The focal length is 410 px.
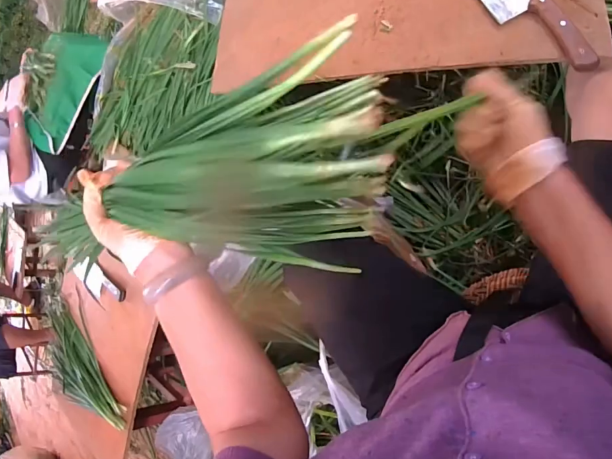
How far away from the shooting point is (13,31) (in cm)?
209.1

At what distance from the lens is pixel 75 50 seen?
1.102 m

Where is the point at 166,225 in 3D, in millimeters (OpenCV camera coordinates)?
(-126, -1, 361)

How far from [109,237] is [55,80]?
1.043 meters

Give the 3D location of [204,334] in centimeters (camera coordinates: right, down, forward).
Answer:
(-9.0, 9.9, 36.4)

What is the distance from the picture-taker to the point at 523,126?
0.313m

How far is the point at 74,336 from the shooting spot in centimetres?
97.3

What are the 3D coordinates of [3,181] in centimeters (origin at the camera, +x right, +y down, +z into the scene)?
(-88.5, -9.9, 97.0)

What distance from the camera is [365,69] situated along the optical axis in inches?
21.92

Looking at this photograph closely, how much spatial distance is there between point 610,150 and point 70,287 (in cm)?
120.0

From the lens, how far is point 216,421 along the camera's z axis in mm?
355

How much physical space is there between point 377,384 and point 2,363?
6.474 ft

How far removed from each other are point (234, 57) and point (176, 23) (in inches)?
15.35

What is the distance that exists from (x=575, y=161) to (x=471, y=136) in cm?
24.0

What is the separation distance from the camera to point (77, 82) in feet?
3.672

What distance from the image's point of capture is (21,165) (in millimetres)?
1002

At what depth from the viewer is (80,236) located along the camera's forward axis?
41.2cm
